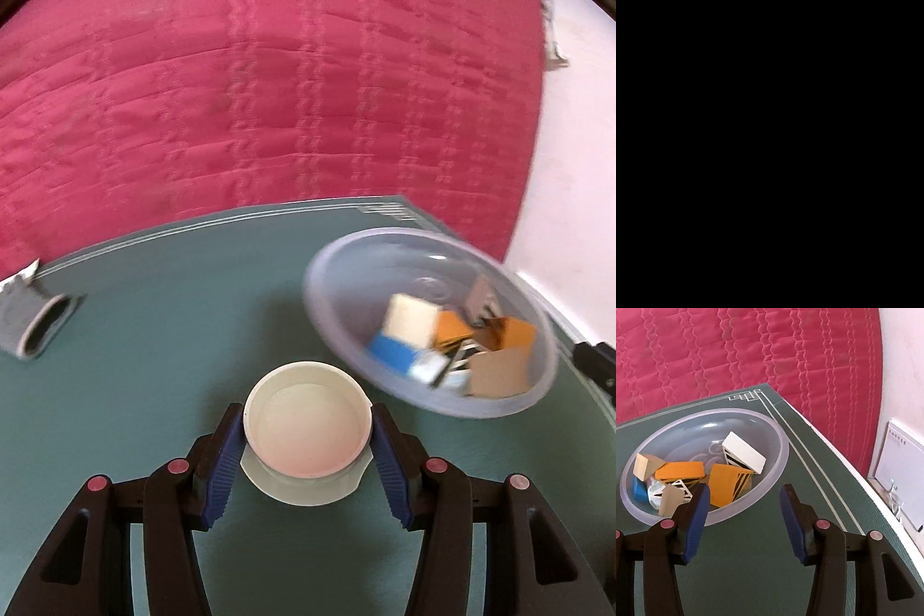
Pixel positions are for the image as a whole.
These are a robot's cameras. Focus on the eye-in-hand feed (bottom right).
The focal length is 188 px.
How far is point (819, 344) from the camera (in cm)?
47.6
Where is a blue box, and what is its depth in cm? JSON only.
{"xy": [639, 490], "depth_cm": 19.1}
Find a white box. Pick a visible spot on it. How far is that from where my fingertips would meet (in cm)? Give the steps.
Where the fingertips would meet: pixel (745, 490), depth ≈ 12.9 cm
White box: pixel (743, 454), depth ≈ 22.3 cm
Forward = object depth − fingertip depth = 22.3 − 12.9 = 9.4 cm
Right of the fingertips ≈ -0.1 cm
Down from the fingertips ≈ -1.8 cm
Straight-line distance = √(forward² + right² + down²) = √(9.4² + (-0.1)² + (-1.8)²) = 9.6 cm
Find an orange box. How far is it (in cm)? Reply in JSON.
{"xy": [680, 470], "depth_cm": 20.7}
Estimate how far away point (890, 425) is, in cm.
60.4
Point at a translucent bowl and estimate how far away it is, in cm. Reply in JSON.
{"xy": [783, 446], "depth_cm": 20.7}
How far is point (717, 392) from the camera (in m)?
0.510
